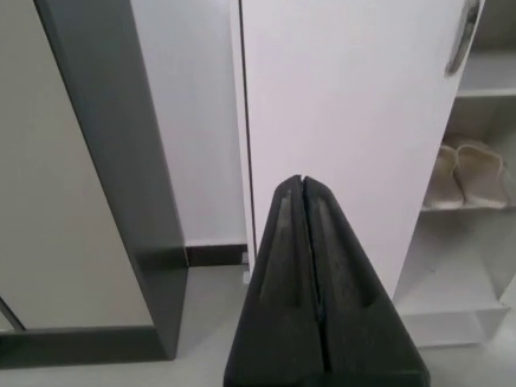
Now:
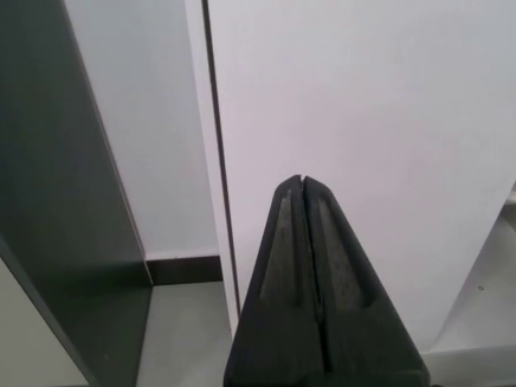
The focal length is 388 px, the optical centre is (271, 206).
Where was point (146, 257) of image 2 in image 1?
[185, 244]
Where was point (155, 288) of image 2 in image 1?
[190, 269]
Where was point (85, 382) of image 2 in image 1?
[152, 324]
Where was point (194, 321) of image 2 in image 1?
[221, 293]
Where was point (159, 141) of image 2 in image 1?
[201, 160]
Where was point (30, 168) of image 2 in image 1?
[132, 181]
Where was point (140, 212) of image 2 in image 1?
[184, 210]
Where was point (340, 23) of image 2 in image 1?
[315, 115]
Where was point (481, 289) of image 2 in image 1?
[433, 271]
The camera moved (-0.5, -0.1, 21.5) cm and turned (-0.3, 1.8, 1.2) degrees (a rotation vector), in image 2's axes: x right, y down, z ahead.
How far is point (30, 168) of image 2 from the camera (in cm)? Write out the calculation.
In image 1: (132, 181)
Lens distortion: small
Corrected for the turn = (132, 181) rotated by (0.3, -1.8, -1.2) degrees = (118, 182)
Parallax in x = 118 - 30 = 88 px
Pixels from centre = 118 - 271 = -153 px
Depth = (focal length * move right - pixels from centre * move ahead) / parallax = (388 * (-0.5) - (-153) * 21.5) / 88 = (-194 - (-3289.5)) / 88 = 3095.5 / 88 = 35.2 cm
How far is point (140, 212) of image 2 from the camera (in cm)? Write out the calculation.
In image 1: (184, 210)
Lens distortion: small
Corrected for the turn = (184, 210) rotated by (0.3, -1.8, -1.2) degrees = (171, 210)
Parallax in x = 171 - 140 = 31 px
Pixels from centre = 171 - 271 = -100 px
Depth = (focal length * move right - pixels from centre * move ahead) / parallax = (388 * (-0.5) - (-100) * 21.5) / 31 = (-194 - (-2150)) / 31 = 1956 / 31 = 63.1 cm
